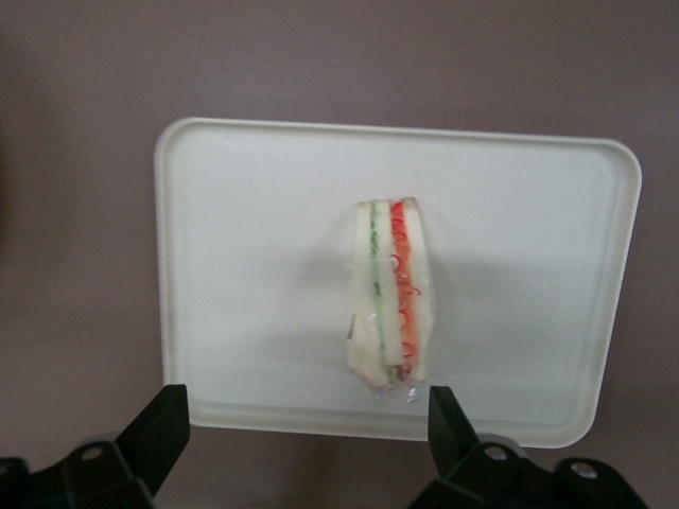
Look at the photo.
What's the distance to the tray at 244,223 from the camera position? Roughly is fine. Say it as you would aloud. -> thirty-four centimetres
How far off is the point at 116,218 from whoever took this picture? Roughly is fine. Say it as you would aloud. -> thirty-four centimetres
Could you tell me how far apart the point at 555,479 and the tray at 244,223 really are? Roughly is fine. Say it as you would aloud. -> twenty-nine centimetres
